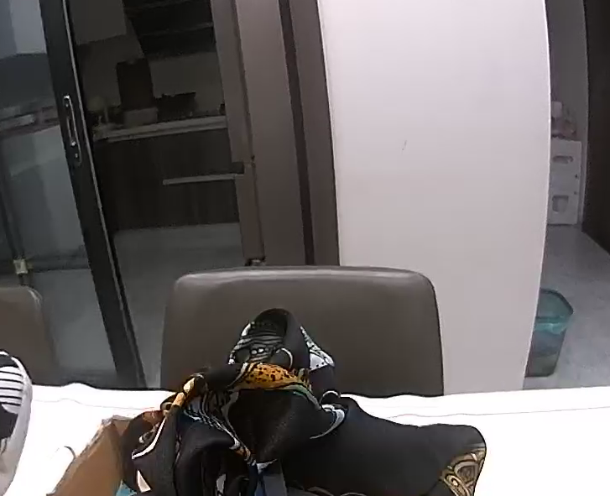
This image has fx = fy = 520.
Prompt: Of the point at (148, 112) and the point at (57, 115), which one is farther from the camera? Answer in a sentence.
Response: It's the point at (148, 112).

Prompt: Depth-wise, which is further back, the point at (595, 122) or the point at (239, 432)? Answer in a sentence.
Response: The point at (595, 122), it's more distant.

Prompt: What's the camera depth reading for the point at (343, 238)? Roughly is fine. Tell me briefly.
Response: Maybe 1.4 m.

Prompt: Find the distance between the point at (343, 238) and the point at (148, 112). Roughly is fine. Answer in a sentence.
Response: The distance is about 2.6 m.

